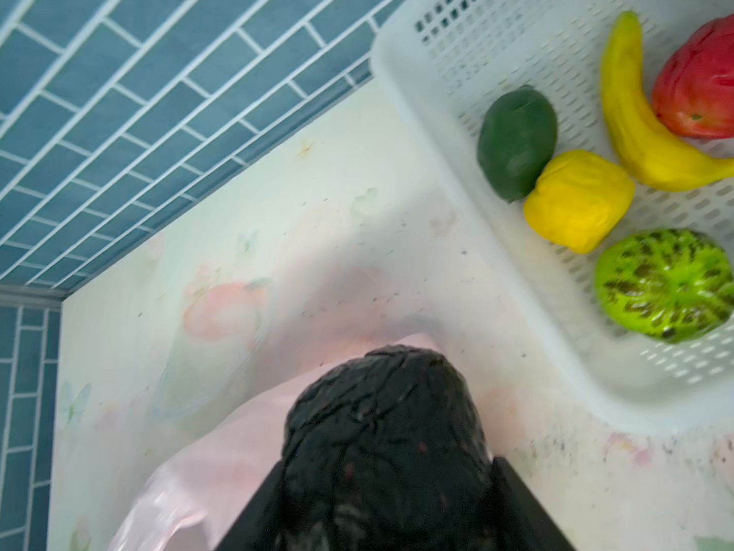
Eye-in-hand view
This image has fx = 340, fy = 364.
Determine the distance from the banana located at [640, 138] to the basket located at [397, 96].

Around 18.8 cm

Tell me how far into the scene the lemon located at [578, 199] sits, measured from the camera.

Around 23.4 cm

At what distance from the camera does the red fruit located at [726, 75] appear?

Around 20.8 cm

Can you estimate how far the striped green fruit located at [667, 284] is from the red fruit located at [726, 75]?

Around 13.4 cm

